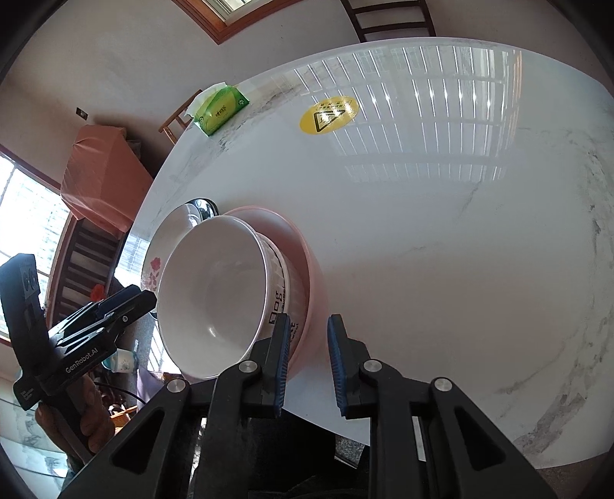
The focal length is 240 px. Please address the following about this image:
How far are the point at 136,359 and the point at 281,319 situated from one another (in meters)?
2.175

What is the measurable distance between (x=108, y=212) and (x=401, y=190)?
245.9 cm

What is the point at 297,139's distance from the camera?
12.58 inches

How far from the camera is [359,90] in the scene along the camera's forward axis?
0.305 metres

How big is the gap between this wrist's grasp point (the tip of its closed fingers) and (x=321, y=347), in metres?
0.083

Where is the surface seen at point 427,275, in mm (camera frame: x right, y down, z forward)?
(100, 12, 178)

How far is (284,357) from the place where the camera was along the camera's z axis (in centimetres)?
8.6

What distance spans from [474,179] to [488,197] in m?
0.024

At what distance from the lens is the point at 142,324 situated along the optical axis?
159.6 cm

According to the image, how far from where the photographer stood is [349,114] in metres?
0.291

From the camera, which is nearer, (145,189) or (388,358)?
(388,358)

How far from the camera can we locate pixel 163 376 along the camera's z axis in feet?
2.811

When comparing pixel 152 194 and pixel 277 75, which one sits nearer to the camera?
pixel 277 75

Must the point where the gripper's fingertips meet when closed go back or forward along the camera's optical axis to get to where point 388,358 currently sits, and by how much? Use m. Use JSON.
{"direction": "forward", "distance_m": 0.041}

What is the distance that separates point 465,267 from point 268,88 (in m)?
0.571

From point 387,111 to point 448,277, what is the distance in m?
0.236

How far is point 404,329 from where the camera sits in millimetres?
172

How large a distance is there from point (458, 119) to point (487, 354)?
0.261m

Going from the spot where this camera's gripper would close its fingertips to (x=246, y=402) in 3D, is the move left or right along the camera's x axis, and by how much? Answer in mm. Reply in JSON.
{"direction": "left", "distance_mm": 20}

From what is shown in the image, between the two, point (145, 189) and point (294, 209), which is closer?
point (294, 209)

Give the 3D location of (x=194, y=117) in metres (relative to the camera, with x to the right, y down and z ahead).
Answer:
(-0.281, -0.364, 0.470)

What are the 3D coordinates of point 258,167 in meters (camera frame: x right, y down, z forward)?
(-0.072, -0.142, 0.337)

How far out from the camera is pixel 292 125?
0.342 m

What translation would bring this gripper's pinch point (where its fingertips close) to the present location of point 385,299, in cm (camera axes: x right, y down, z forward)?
(6.6, -0.4, 5.9)

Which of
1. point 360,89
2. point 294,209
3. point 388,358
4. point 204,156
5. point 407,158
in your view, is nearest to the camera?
point 388,358

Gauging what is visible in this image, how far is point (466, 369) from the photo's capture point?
0.137 m

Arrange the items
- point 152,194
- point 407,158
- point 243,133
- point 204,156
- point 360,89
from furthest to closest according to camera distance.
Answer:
point 152,194, point 204,156, point 243,133, point 360,89, point 407,158
